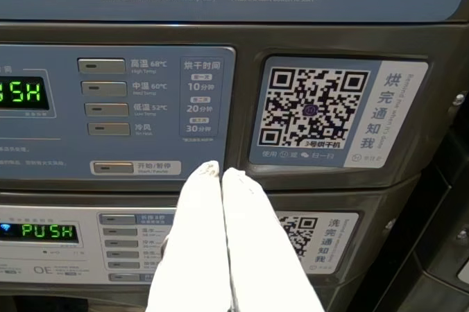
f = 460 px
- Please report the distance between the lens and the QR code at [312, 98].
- ~29.0 cm
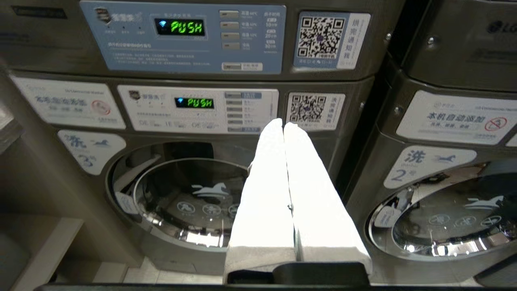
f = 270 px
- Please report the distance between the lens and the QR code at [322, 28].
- ~37.9 cm
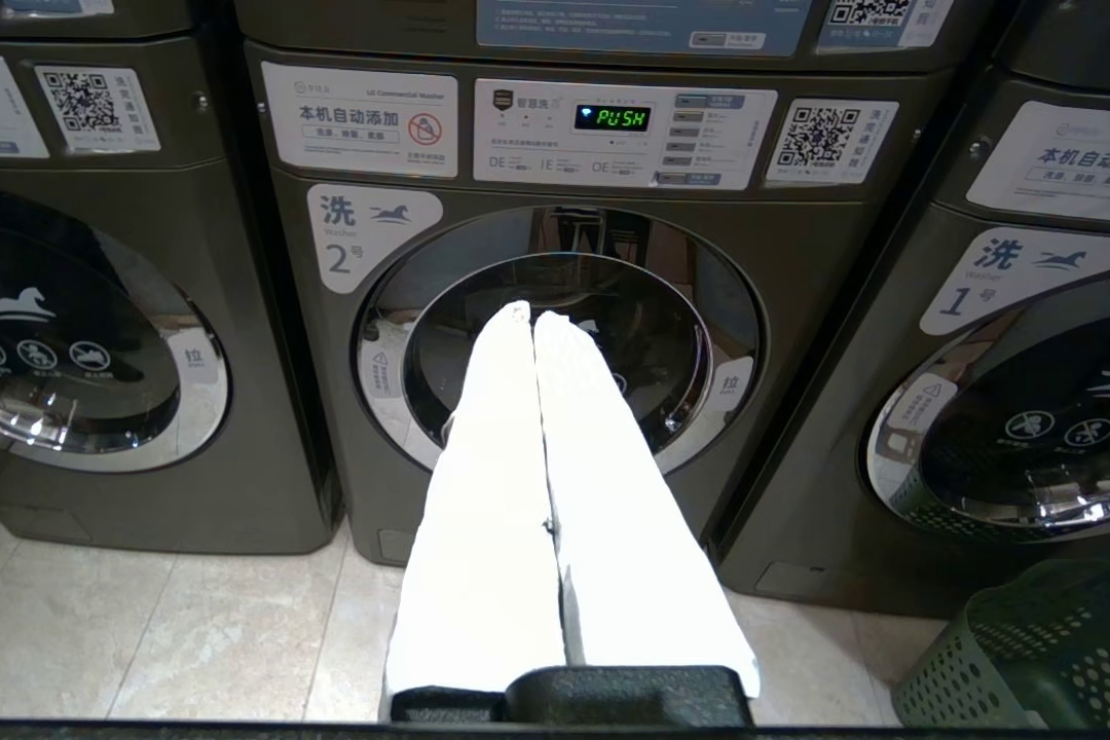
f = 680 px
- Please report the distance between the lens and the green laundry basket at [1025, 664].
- ~118.9 cm
